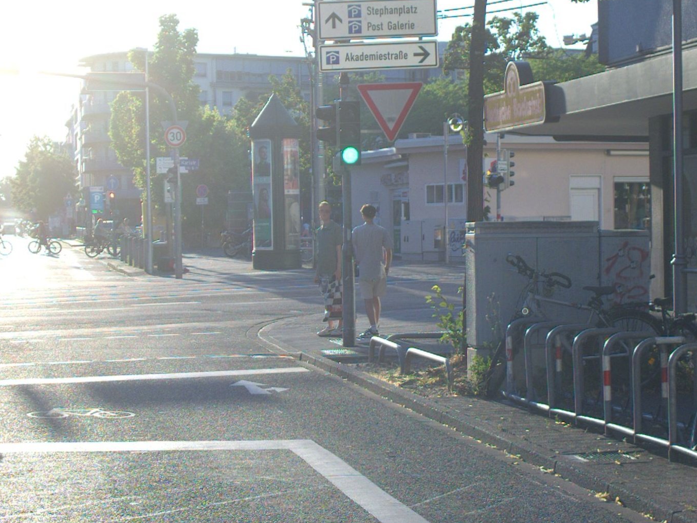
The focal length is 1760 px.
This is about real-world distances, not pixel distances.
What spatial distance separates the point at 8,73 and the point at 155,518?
39.2 meters

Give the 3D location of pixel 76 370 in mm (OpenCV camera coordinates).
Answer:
(-2944, 1171, 18987)

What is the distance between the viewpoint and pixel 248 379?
1795 centimetres

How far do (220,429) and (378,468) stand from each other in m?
2.45

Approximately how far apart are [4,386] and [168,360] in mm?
3912

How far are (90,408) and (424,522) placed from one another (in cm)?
623

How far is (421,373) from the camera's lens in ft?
58.2

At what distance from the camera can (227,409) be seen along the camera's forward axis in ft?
49.4

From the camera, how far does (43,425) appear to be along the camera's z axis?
44.8ft

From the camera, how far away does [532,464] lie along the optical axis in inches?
463

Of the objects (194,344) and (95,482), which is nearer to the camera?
(95,482)

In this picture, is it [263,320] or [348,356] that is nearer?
[348,356]

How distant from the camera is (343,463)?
1167cm

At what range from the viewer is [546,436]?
41.2 feet

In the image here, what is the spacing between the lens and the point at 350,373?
1877 centimetres

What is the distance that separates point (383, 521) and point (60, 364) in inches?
433

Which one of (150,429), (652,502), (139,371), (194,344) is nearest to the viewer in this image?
(652,502)

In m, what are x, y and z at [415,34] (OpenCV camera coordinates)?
(0.84, -2.81, 22.02)

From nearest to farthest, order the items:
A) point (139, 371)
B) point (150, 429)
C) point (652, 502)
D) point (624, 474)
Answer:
point (652, 502) → point (624, 474) → point (150, 429) → point (139, 371)

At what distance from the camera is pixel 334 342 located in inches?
915

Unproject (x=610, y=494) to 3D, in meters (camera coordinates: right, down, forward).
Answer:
(1.53, 1.36, 10.37)

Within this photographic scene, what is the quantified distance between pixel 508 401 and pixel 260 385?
130 inches

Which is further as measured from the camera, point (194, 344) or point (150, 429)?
point (194, 344)
